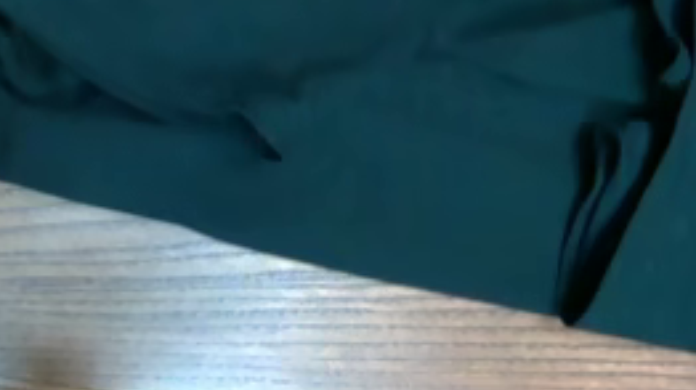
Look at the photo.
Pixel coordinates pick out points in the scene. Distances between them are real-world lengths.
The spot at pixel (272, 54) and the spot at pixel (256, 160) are 1.8in apart.
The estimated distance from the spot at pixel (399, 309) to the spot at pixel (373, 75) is 4.3in.
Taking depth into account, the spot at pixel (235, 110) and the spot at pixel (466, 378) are 6.7in apart.
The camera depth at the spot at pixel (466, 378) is 16.7in.
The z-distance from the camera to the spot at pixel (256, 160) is 14.8in.
